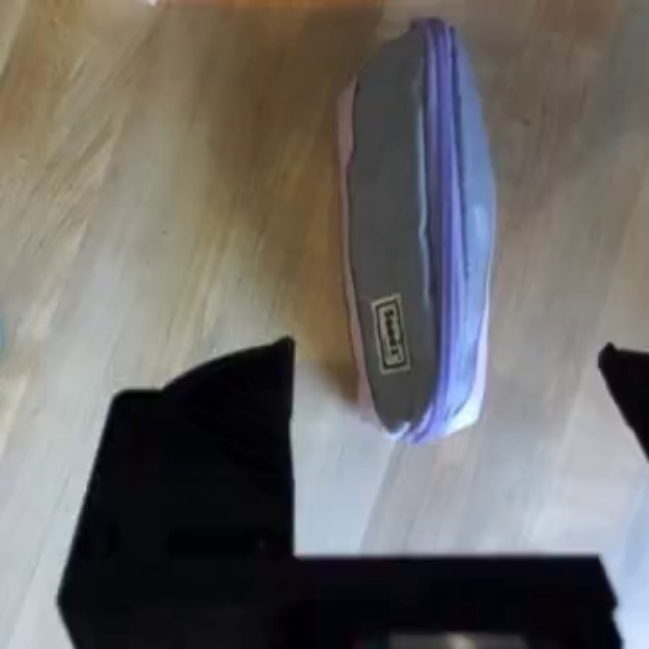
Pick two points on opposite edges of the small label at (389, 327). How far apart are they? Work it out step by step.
Physical size: about 3.8 cm
Edge pixels: (385, 297), (396, 372)
Size in the image = sqrt((396 - 385)^2 + (372 - 297)^2) = 76 px
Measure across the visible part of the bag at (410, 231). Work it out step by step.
Physical size: about 8.0 cm
Edge pixels: (345, 234), (494, 228)
Size in the image = sqrt((494 - 345)^2 + (234 - 228)^2) = 149 px
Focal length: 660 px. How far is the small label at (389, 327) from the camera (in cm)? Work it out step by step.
Depth = focal length * physical size / size in the image = 660 * 3.8 / 76 = 33.0 cm
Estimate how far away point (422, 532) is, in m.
0.39
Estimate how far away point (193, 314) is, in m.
0.41
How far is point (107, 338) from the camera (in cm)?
41.3
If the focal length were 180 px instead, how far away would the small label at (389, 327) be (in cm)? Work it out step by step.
Depth = focal length * physical size / size in the image = 180 * 3.8 / 76 = 9.0 cm
